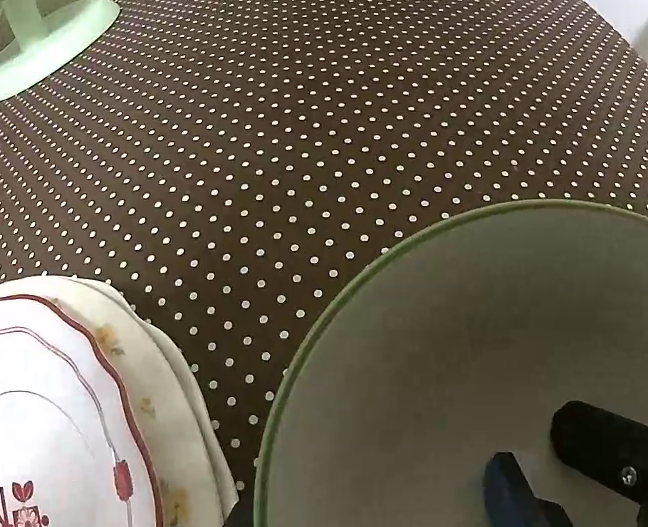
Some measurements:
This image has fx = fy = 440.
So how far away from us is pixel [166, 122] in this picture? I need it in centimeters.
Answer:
25.9 cm
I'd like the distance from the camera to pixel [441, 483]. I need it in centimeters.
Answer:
9.3 cm
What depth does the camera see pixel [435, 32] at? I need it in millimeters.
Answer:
301 mm
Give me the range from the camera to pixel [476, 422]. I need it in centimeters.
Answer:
10.0 cm
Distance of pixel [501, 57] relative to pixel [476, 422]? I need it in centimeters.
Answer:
28.2 cm
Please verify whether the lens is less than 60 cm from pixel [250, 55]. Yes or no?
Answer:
Yes
